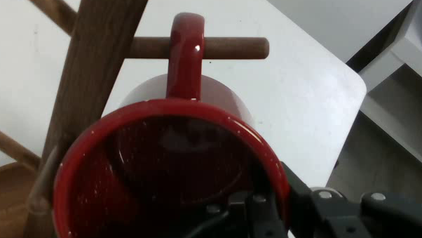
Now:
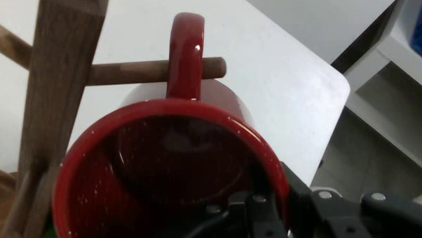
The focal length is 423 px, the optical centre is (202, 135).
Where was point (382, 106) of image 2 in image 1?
[394, 109]
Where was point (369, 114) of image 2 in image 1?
[380, 117]
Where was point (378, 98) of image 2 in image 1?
[390, 101]
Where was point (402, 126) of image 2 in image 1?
[413, 129]
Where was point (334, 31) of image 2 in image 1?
[348, 32]
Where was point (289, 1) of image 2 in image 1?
[303, 0]
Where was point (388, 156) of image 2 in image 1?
[397, 160]
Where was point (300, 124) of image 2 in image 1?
[315, 123]
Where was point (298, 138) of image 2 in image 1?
[314, 137]
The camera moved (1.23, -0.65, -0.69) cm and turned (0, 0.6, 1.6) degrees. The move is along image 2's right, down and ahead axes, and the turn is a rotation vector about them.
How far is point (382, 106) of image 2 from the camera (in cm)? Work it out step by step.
Same point in image 1: (394, 109)
Lens distortion: small
Without the rotation = (394, 109) rotated by (0, -0.6, -1.6) degrees = (388, 104)
Disparity in x = 388 − 382 = 6 px, too small to triangulate
Depth ≈ 128.0 cm
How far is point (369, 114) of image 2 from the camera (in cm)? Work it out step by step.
Same point in image 1: (380, 117)
Lens distortion: small
Without the rotation = (380, 117) rotated by (0, -0.6, -1.6) degrees = (374, 112)
Disparity in x = 374 − 369 = 5 px, too small to triangulate
Depth ≈ 123.6 cm
